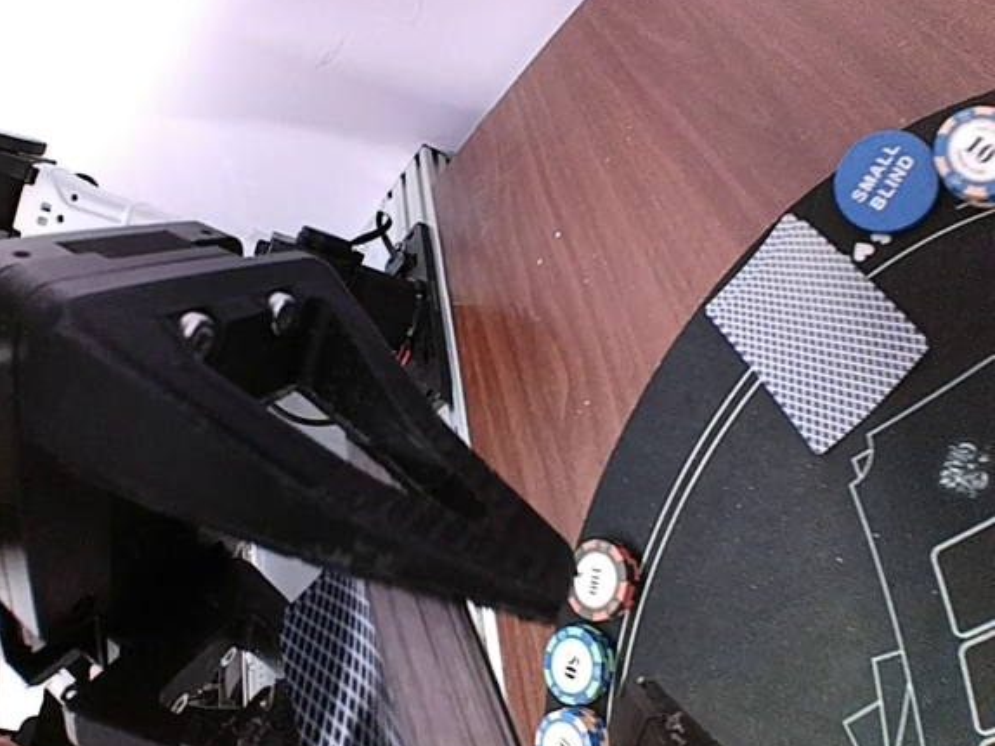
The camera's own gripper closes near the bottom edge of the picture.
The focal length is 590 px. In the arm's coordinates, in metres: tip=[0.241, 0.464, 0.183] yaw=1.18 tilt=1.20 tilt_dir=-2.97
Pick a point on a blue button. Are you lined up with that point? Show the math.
Blue button: at (884, 181)
Going straight down, the gripper lands at: (458, 716)
Error right in the image ≈ 0.092 m
Error up in the image ≈ 0.168 m
Image right, in the arm's axes = (cos(yaw), sin(yaw)) = (cos(1.18), sin(1.18)) = (0.381, 0.925)
Image up, in the arm's axes = (-sin(yaw), cos(yaw)) = (-0.925, 0.381)
Move = error right × image right + error up × image up = 0.092 × (0.381, 0.925) + 0.168 × (-0.925, 0.381) = (-0.120, 0.149) m
Target = tip + move = (0.241, 0.464) + (-0.120, 0.149) = (0.121, 0.613) m
Length of the move = √((-0.120)² + 0.149²) = 0.191 m
Lined up (within 0.02 m)? 0.191 ≥ 0.02, so no
